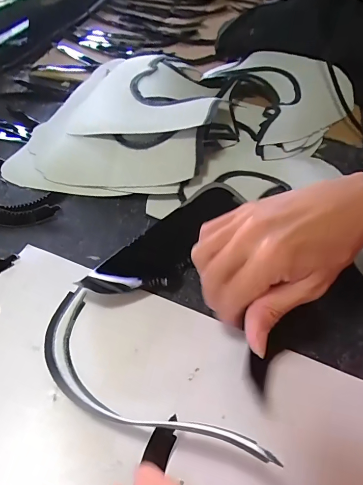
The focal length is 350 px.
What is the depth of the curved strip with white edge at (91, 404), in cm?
24.5
